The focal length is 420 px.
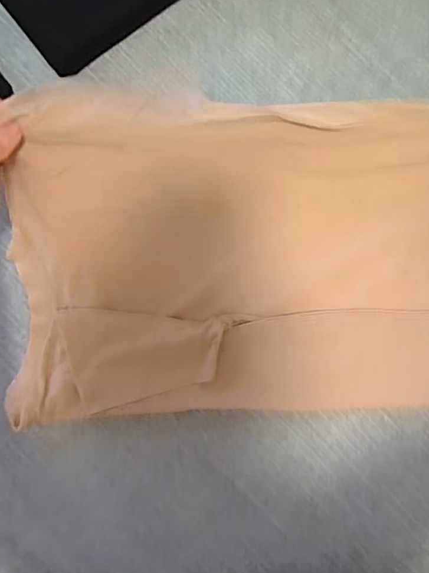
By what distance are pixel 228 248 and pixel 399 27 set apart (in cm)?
31.6

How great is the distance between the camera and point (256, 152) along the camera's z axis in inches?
15.75

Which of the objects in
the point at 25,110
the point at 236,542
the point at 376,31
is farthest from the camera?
the point at 236,542

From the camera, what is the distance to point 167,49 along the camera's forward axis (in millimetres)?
460

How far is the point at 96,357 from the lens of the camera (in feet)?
1.55

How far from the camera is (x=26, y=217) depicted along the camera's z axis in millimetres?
454

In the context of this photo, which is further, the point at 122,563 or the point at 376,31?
the point at 122,563

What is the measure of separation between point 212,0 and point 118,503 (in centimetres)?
56.4

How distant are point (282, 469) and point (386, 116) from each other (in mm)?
378

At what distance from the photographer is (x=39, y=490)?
1.642ft

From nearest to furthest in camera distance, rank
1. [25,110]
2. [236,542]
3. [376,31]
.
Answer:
[25,110], [376,31], [236,542]

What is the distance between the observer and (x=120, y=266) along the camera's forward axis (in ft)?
1.51

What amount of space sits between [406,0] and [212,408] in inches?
19.80

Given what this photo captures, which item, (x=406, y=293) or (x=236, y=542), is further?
(x=236, y=542)

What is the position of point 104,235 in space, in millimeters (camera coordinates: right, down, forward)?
(-112, -55, 449)

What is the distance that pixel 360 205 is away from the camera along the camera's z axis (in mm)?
412

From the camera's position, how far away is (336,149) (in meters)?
0.39

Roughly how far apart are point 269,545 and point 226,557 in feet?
0.16

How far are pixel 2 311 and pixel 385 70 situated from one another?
0.50m

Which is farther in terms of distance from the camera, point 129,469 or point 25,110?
point 129,469

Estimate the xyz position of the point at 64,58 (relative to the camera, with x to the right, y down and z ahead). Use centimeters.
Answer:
(-16.2, -24.9, 45.6)

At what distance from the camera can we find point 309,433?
1.528ft

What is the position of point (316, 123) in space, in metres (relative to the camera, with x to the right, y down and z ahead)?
(0.099, -0.158, 0.388)
